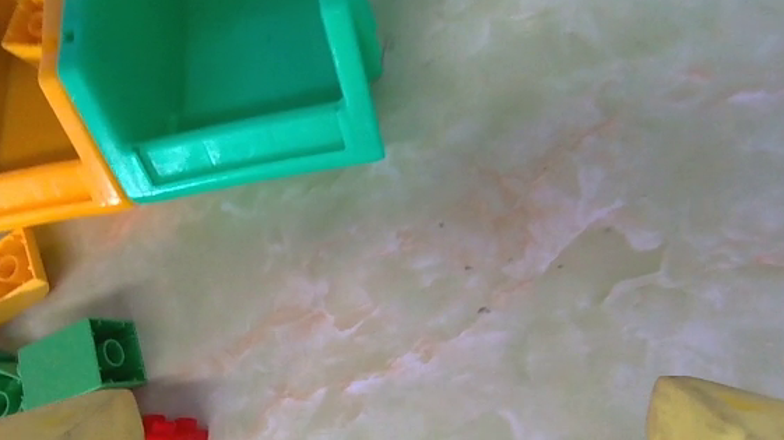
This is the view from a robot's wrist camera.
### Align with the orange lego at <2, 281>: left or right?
Hmm, left.

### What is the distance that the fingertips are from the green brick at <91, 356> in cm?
I'd put it at 19.3 cm.

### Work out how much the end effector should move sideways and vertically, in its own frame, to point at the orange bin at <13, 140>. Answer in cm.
The in-plane displacement from the gripper axis to the orange bin at <13, 140> amounts to 21.7 cm to the left and 2.9 cm down.

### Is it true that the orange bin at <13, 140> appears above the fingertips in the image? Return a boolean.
True.

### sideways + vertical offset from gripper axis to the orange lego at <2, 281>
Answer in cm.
The sideways and vertical offset from the gripper's axis to the orange lego at <2, 281> is 19.2 cm to the left and 7.8 cm down.

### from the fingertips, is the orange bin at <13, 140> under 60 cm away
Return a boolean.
True

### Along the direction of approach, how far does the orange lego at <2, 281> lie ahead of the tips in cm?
The orange lego at <2, 281>: 15.7 cm.

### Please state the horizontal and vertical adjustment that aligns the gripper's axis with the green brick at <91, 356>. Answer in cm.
The gripper should go 12.8 cm to the left and 8.8 cm down.

